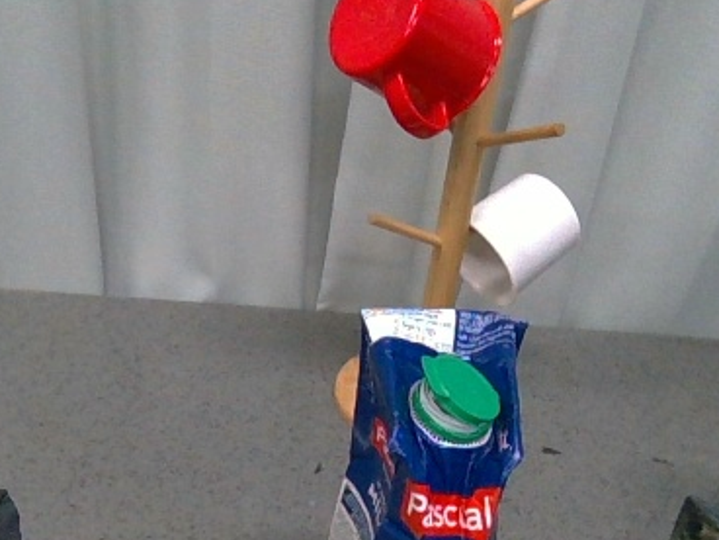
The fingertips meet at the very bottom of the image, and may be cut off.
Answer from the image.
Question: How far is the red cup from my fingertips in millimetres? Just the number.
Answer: 353

